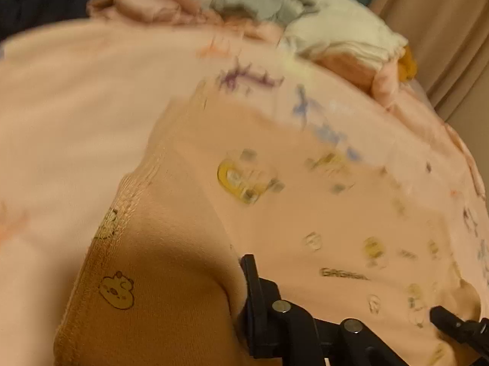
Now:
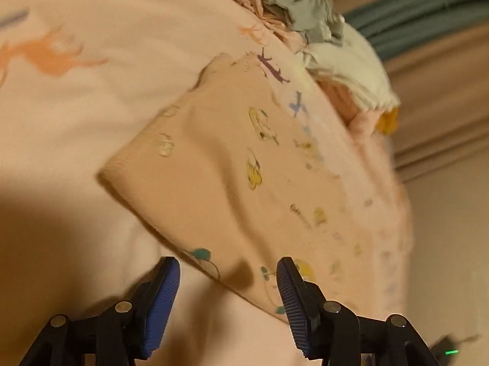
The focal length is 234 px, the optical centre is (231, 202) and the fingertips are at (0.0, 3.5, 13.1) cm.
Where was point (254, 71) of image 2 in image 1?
[218, 101]
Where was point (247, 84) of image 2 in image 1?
[209, 129]
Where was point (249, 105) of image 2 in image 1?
[217, 162]
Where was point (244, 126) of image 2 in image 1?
[214, 203]
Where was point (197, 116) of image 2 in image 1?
[148, 220]
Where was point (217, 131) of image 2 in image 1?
[177, 231]
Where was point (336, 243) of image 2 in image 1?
[405, 264]
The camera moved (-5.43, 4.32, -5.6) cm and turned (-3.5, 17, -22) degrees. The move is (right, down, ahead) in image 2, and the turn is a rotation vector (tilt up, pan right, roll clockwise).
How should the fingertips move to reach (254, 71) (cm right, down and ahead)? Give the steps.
Match in image 1: (218, 101)
Lens distortion: large, but it mostly cancels out here
Corrected for the turn = (218, 101) rotated by (3.5, -17, 22) degrees = (191, 69)
Parallax in x = 191 − 254 = -63 px
Pixels from centre = 191 − 231 = -40 px
Depth = (focal length × move right − pixels from centre × move ahead) / parallax = (234 × (-5.43) − (-40) × (-5.6)) / (-63) = (-1270.62 − 224) / (-63) = -1494.62 / (-63) = 23.7 cm
Right of the camera ≈ 2.6 cm
Down from the camera ≈ -15.1 cm
Offset = (right, down, depth) − fingertips = (2.6, -15.1, 23.7) − (0.0, 3.5, 13.1) = (2.6, -18.6, 10.6) cm
Between the fingers? no
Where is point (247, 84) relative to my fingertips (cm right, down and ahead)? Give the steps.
Match in image 1: (209, 129)
Lens distortion: large, but it mostly cancels out here
Corrected for the turn = (209, 129) rotated by (3.5, -17, 22) degrees = (171, 92)
Parallax in x = 171 − 247 = -76 px
Pixels from centre = 171 − 231 = -60 px
Depth = (focal length × move right − pixels from centre × move ahead) / parallax = (234 × (-5.43) − (-60) × (-5.6)) / (-76) = (-1270.62 − 336) / (-76) = -1606.62 / (-76) = 21.1 cm
Right of the camera ≈ 1.6 cm
Down from the camera ≈ -11.7 cm
Offset = (right, down, depth) − fingertips = (1.6, -11.7, 21.1) − (0.0, 3.5, 13.1) = (1.6, -15.2, 8.0) cm
Between the fingers? no
